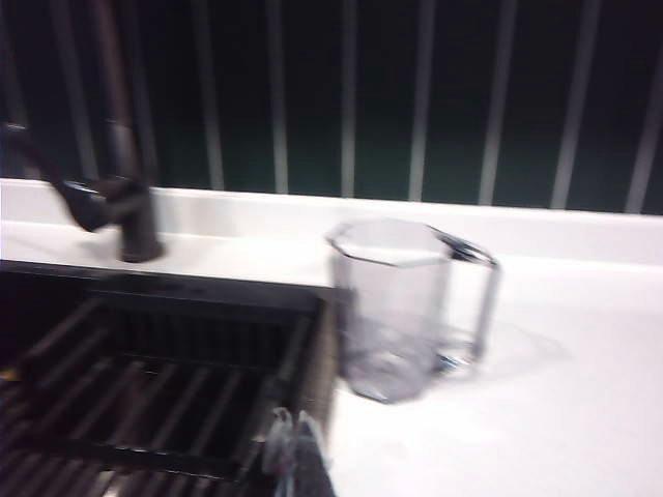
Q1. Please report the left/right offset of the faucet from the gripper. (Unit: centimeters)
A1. 20.6 cm left

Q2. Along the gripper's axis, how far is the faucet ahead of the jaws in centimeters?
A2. approx. 34.0 cm

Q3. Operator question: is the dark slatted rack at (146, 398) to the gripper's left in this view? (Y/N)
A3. Y

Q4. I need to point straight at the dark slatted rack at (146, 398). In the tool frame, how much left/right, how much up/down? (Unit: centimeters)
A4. 15.7 cm left, then 23.6 cm down

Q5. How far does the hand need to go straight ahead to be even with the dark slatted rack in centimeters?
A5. approx. 20.9 cm

